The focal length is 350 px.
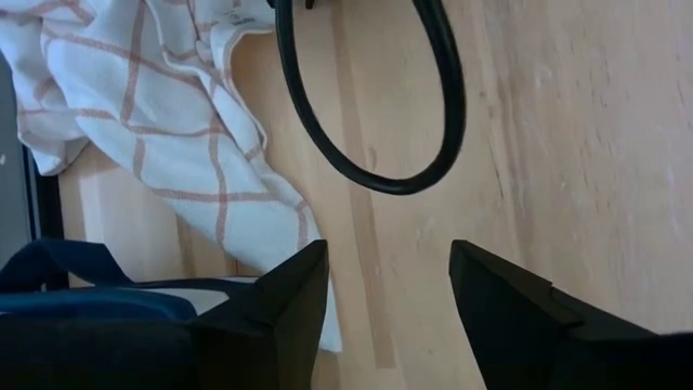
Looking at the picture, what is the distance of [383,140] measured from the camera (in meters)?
0.251

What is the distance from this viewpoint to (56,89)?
0.293 metres

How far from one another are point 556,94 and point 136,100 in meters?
0.286

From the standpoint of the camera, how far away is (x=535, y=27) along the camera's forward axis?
224 millimetres

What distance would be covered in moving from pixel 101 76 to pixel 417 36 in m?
0.225

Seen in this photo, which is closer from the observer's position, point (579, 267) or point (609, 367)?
point (609, 367)

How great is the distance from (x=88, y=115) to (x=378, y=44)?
0.217m

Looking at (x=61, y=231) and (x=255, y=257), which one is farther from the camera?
(x=61, y=231)

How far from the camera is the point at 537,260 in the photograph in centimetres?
22.2

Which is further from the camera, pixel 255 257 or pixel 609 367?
pixel 255 257

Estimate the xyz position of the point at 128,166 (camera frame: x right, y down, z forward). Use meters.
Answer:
(-0.162, -0.024, 0.255)

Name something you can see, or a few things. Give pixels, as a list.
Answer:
- black cable (374, 182)

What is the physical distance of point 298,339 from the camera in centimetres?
7.2

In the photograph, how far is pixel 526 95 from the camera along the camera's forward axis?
0.737 feet

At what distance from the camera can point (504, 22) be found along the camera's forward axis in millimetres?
229

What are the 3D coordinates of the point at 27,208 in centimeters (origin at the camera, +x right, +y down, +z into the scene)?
(-31.1, 1.0, 33.4)

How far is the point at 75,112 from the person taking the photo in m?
0.255

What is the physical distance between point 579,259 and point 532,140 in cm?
8.0
